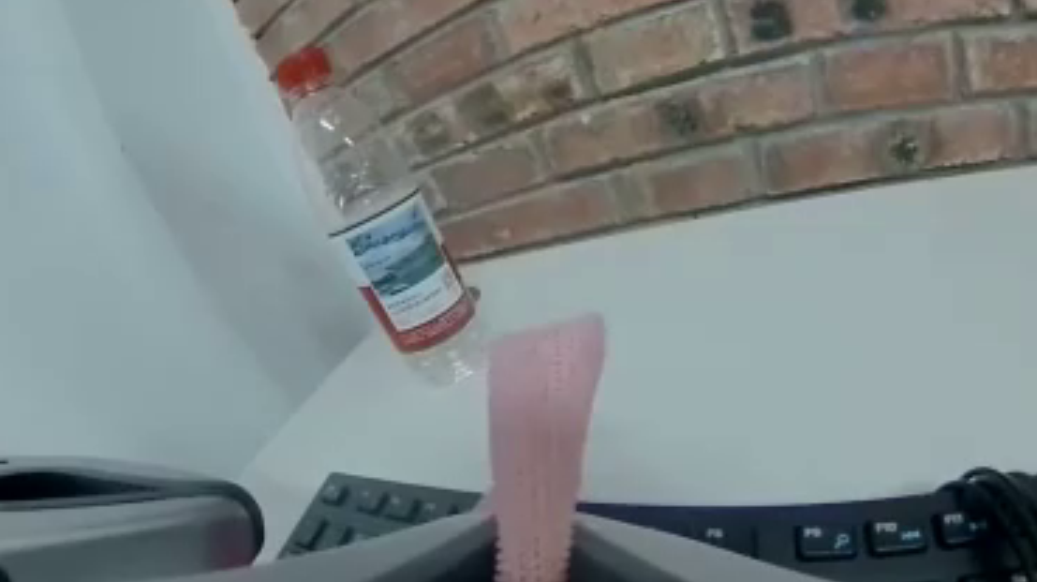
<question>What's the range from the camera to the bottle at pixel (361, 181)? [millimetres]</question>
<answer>226</answer>
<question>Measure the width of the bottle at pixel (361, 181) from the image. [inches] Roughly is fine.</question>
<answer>2</answer>
